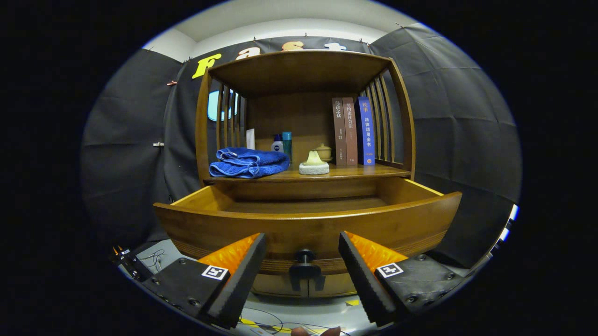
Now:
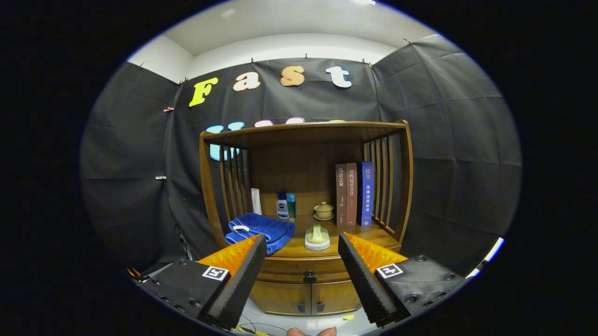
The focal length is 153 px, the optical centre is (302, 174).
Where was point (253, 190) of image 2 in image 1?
[248, 131]
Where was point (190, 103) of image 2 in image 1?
[193, 76]
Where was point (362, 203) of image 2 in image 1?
[362, 137]
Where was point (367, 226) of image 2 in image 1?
[370, 165]
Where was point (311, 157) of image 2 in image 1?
[309, 102]
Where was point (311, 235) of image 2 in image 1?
[306, 159]
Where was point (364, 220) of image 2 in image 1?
[367, 157]
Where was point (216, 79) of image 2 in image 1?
[219, 55]
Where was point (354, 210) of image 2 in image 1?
[355, 145]
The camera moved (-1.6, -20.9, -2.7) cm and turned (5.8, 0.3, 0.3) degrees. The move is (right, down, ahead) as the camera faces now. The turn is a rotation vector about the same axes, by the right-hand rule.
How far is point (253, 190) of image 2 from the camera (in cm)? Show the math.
Match in image 1: (248, 131)
Lens distortion: too large to triangulate
Depth by eye ≈ 60.2 cm
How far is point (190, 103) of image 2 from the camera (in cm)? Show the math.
Match in image 1: (193, 76)
Lens distortion: too large to triangulate
Depth by eye ≈ 91.2 cm
